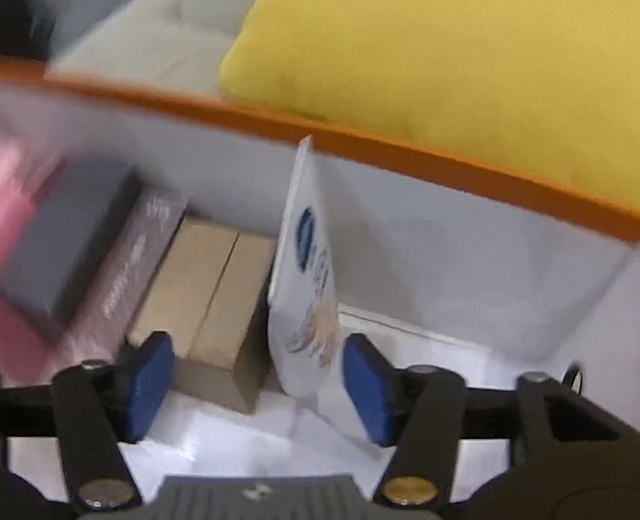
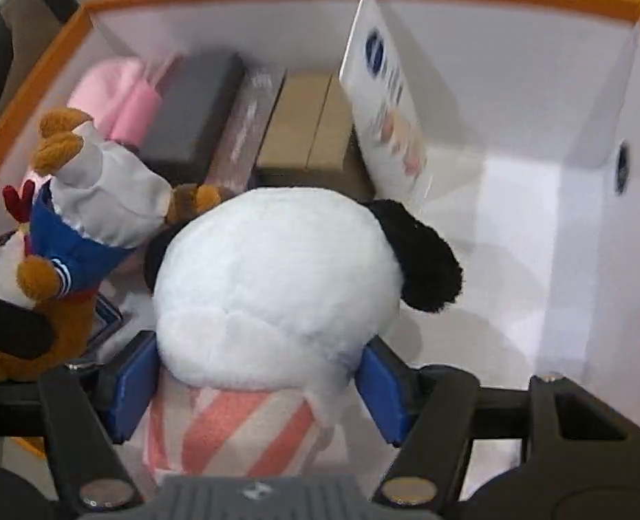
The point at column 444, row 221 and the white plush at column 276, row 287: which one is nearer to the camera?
the white plush at column 276, row 287
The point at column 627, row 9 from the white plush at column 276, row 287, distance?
around 173 millimeters
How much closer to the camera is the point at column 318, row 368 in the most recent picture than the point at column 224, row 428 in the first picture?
101 millimeters
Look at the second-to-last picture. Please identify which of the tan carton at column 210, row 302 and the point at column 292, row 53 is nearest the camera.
the tan carton at column 210, row 302
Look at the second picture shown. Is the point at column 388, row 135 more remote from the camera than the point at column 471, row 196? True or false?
false
